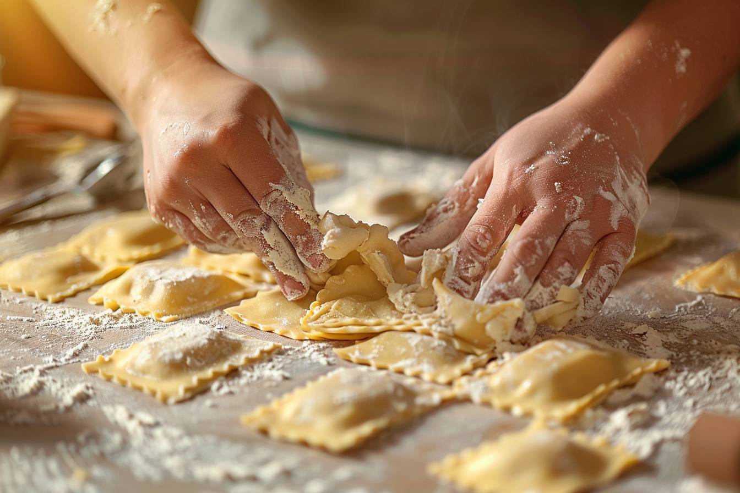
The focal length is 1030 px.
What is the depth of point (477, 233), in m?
0.45
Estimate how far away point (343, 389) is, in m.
0.41
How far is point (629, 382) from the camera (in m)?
0.41
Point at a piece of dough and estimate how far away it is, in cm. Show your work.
Position in the image: (556, 378)
Edges: (456, 392), (668, 363)
Apparent span = sqrt((668 - 456)^2 + (392 - 363)^2) = 214 px
Physical span: about 8.5 cm
Distance from the camera = focal length * physical span / apparent span = 1030 * 8.5 / 214 = 40.9 cm
